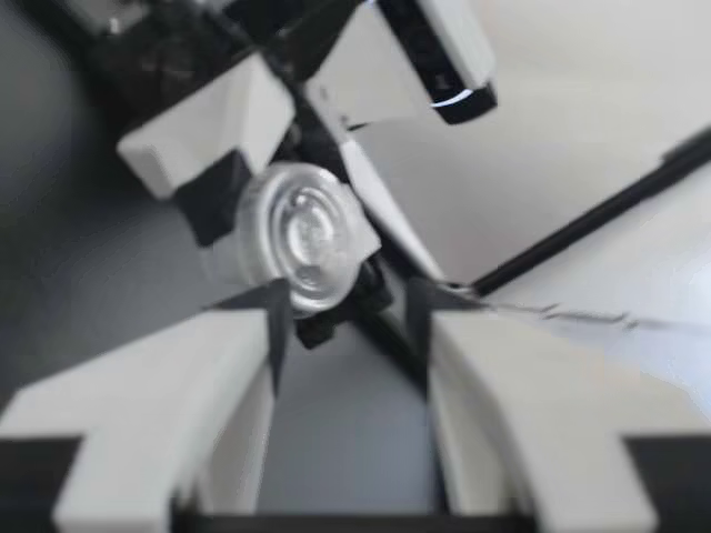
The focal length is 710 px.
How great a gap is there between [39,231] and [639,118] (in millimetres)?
622

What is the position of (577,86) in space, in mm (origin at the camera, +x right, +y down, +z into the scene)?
(251, -213, 789)

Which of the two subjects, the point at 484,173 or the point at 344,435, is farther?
the point at 484,173

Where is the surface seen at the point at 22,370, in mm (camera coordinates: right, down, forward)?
(-165, 47, 354)

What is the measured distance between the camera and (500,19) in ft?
2.70

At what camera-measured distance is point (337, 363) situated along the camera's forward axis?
605 mm

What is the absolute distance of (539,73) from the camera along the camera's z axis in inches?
31.66

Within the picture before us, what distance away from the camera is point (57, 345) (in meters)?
0.38

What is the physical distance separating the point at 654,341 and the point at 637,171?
0.600 ft

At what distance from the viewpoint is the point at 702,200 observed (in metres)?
0.72

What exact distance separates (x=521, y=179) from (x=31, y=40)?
0.53 m

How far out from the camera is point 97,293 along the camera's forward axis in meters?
0.42

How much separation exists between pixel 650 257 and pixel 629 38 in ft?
0.80

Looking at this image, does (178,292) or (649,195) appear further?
(649,195)

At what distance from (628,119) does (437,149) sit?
0.21 metres

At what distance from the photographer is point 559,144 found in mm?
794

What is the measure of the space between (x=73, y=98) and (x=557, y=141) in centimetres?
52.0

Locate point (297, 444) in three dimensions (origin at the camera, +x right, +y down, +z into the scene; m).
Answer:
(-0.039, 0.120, 0.506)

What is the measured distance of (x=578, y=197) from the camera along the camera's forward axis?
0.78 meters

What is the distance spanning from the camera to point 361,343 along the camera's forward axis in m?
0.65
